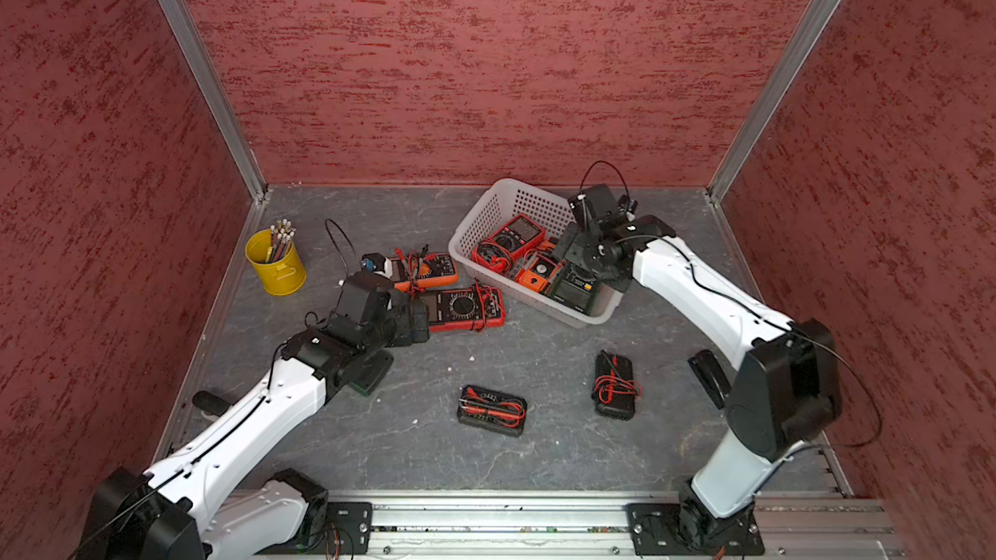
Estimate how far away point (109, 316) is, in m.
0.75
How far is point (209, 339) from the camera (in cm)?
101.2
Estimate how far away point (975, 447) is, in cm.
63.6
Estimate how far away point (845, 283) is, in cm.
85.1
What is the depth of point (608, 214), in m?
0.69
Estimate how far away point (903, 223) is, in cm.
74.2
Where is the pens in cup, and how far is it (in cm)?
(282, 231), 91.2 cm
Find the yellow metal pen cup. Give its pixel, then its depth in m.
(285, 276), 0.972 m
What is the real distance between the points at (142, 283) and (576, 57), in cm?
91.8
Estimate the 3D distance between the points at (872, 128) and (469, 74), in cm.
72.1
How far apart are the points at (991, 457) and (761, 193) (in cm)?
62.3
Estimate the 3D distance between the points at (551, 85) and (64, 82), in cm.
83.5
